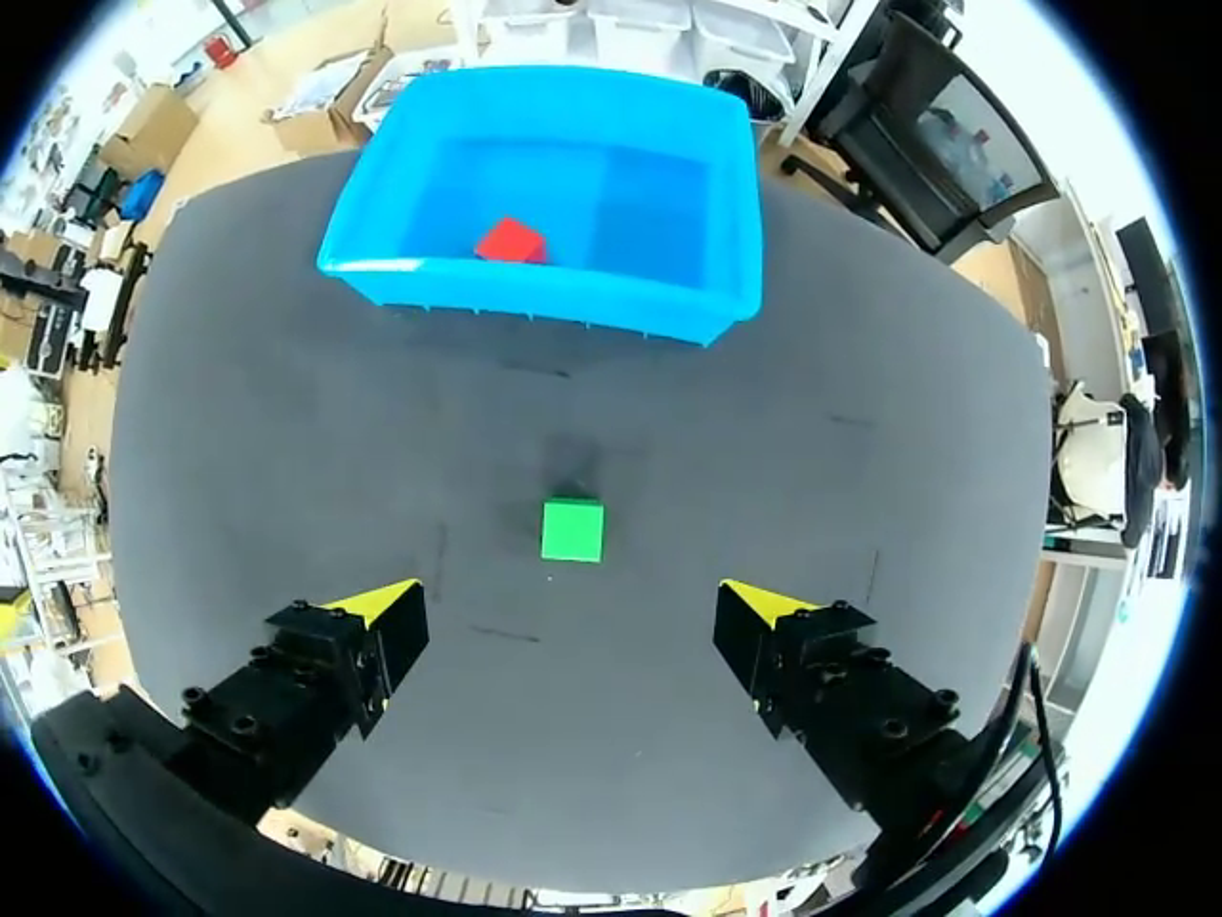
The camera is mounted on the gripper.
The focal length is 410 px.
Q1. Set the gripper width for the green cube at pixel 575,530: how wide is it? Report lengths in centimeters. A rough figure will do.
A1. Somewhere near 3 cm.

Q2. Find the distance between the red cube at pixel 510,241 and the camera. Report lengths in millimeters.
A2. Roughly 203 mm.

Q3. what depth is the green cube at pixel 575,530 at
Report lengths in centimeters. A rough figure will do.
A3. Its depth is about 20 cm.

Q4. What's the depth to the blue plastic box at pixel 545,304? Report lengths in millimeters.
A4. Depth: 204 mm.

